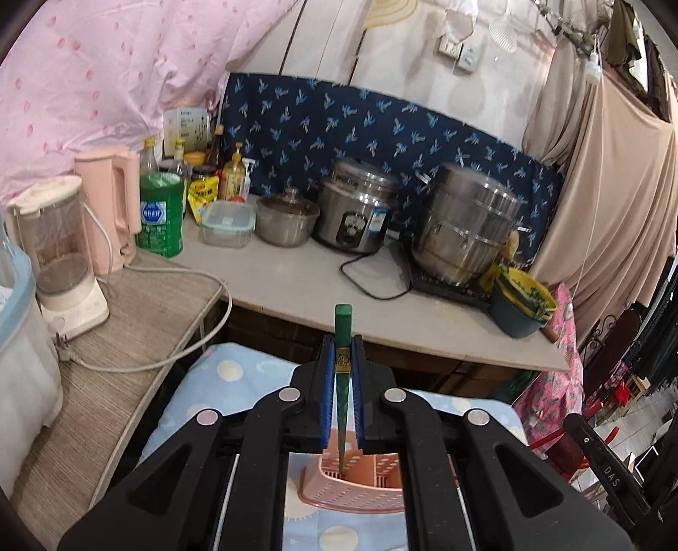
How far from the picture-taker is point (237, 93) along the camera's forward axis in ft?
2.651

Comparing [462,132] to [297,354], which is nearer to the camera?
[297,354]

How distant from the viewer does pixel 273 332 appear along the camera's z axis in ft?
2.322

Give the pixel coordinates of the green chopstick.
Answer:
[343,334]

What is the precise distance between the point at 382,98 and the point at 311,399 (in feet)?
3.233

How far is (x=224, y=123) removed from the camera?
2.859 feet

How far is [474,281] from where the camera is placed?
29.57 inches

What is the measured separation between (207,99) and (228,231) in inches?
24.27

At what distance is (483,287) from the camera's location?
2.648ft

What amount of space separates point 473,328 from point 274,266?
55.9 cm

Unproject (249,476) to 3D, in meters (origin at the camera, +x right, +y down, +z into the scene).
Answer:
(-0.018, 0.041, 0.041)

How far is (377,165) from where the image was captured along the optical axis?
0.924 m

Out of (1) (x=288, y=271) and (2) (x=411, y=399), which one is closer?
(2) (x=411, y=399)

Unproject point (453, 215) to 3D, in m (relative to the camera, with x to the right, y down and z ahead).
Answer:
(0.303, -0.159, 0.651)

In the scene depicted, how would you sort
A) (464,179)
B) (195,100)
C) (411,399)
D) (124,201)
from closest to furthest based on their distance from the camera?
(411,399) < (124,201) < (464,179) < (195,100)

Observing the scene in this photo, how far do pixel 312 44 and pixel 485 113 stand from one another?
2.517ft

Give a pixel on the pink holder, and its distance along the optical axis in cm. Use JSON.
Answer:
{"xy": [355, 491], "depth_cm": 20.8}

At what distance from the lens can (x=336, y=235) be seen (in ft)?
2.542

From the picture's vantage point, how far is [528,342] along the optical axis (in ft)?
2.238
